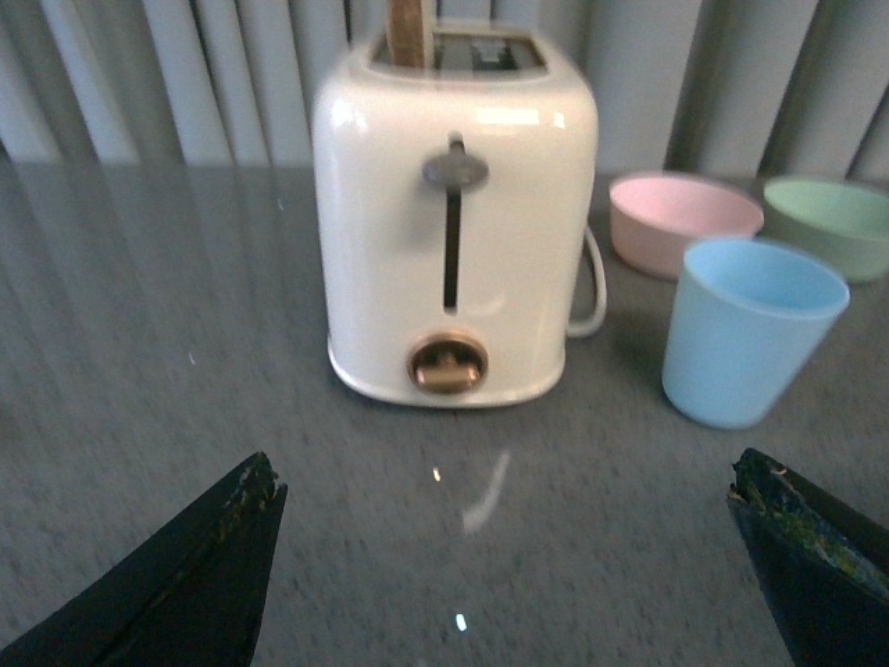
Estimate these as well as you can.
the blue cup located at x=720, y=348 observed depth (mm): 265
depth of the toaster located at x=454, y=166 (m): 0.188
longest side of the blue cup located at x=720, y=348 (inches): 4.0
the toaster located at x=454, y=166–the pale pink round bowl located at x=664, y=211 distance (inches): 14.1
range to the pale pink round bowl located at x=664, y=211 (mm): 486
